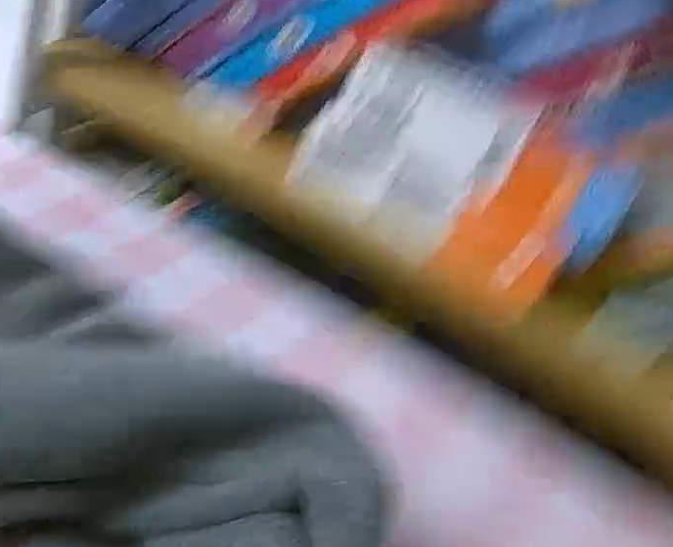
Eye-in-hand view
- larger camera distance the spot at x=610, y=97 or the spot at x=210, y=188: The spot at x=210, y=188.
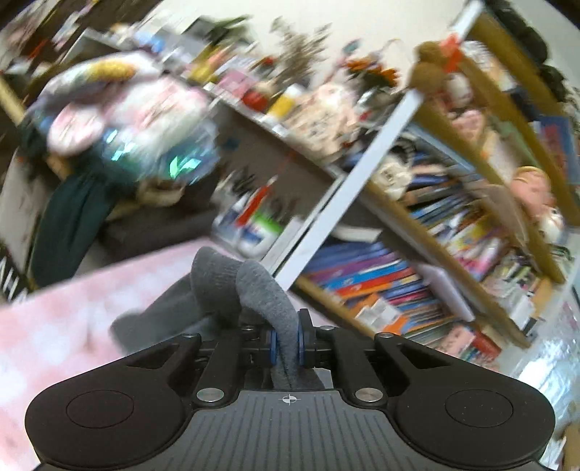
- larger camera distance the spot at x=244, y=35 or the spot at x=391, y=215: The spot at x=244, y=35.
